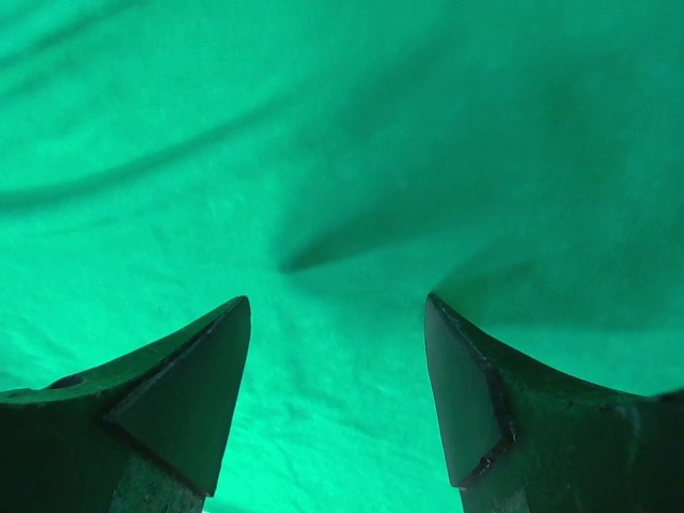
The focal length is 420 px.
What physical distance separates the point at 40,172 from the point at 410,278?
15.9 centimetres

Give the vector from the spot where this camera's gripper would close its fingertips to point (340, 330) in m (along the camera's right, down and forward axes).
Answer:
(0.001, 0.013, 0.023)

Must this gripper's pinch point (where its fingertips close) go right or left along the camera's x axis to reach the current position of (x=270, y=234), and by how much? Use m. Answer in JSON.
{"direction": "left", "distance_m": 0.024}

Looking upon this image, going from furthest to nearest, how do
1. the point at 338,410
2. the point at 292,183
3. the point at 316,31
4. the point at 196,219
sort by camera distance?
the point at 338,410
the point at 196,219
the point at 292,183
the point at 316,31

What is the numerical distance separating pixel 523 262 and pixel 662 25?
67 millimetres

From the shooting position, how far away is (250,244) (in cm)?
16.0

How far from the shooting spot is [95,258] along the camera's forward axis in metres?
0.194

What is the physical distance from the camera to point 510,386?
0.073 meters

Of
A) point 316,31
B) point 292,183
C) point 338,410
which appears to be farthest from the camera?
point 338,410

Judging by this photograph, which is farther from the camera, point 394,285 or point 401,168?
point 394,285

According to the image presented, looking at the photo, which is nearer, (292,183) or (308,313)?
(292,183)

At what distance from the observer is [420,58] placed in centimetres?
10.7

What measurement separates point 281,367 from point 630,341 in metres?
0.140

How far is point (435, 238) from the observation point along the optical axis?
135mm

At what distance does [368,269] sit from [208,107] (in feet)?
0.247

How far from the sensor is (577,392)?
67mm

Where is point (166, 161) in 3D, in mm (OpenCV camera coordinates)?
(-66, -33, 150)

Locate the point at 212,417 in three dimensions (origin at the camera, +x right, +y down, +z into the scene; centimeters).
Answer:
(-3.6, 4.2, 10.9)

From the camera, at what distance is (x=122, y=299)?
0.678 ft

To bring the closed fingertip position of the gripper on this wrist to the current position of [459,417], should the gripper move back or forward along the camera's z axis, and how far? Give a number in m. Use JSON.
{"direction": "back", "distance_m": 0.049}

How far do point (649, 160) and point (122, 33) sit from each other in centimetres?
15.3

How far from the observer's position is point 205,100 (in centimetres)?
13.2

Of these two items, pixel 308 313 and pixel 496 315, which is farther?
pixel 308 313

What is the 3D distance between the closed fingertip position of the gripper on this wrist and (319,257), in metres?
0.019

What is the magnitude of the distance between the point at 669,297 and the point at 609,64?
0.232 feet

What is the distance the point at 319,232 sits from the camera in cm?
14.7

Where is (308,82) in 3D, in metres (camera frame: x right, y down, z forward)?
(-0.012, -0.049, 0.119)
